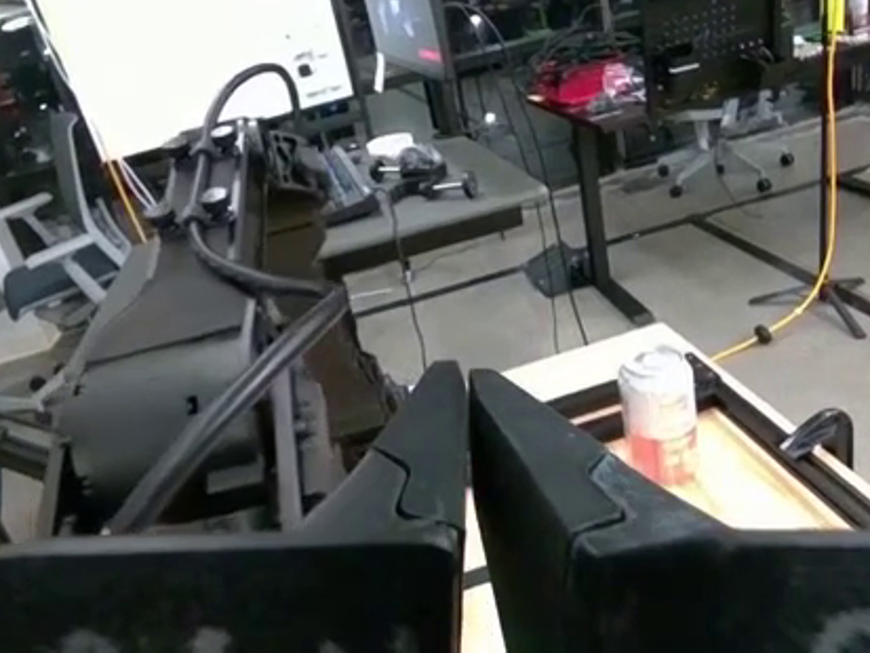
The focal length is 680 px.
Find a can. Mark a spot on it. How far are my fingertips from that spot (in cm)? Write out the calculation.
Where the fingertips would meet: pixel (482, 389), depth ≈ 10.9 cm
Can: pixel (658, 388), depth ≈ 60.7 cm
Ahead = object depth - fingertip depth = 60.7 - 10.9 = 49.8 cm
Right of the fingertips ≈ 20.5 cm
Down from the fingertips ≈ 8.4 cm
Straight-line distance = sqrt(ahead^2 + right^2 + down^2) = sqrt(49.8^2 + 20.5^2 + 8.4^2) = 54.5 cm
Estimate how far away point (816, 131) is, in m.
3.633
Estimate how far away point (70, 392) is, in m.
0.214
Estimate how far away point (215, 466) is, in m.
0.200
